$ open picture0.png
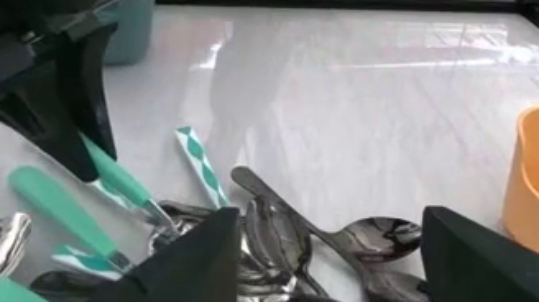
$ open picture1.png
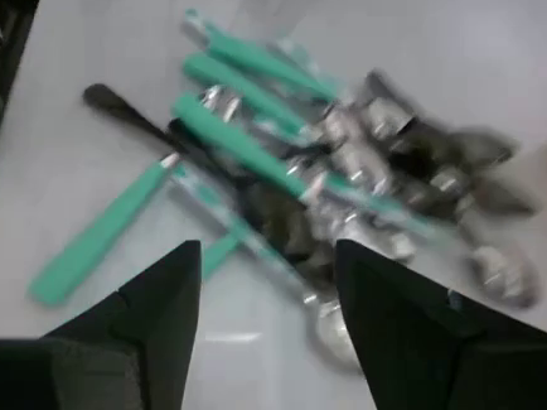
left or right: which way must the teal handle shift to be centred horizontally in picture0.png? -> right
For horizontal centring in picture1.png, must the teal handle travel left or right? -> right
